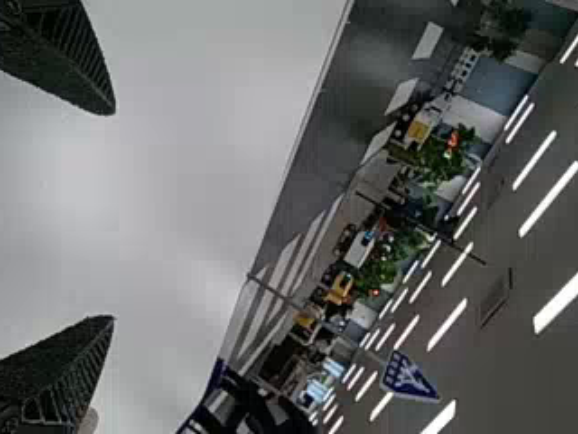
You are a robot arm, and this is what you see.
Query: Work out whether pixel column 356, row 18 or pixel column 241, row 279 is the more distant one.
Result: Pixel column 356, row 18
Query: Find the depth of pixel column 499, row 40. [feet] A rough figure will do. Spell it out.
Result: Twenty-seven feet
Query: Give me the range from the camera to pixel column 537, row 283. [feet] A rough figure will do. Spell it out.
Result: Fourteen feet
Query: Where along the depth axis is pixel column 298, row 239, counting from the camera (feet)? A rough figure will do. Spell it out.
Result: Seventeen feet
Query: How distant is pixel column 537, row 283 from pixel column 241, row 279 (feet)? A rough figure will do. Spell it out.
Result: Fifteen feet
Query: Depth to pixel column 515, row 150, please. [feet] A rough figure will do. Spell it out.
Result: Twenty-five feet
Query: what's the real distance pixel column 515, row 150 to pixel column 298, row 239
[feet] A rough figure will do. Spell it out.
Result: Seventeen feet
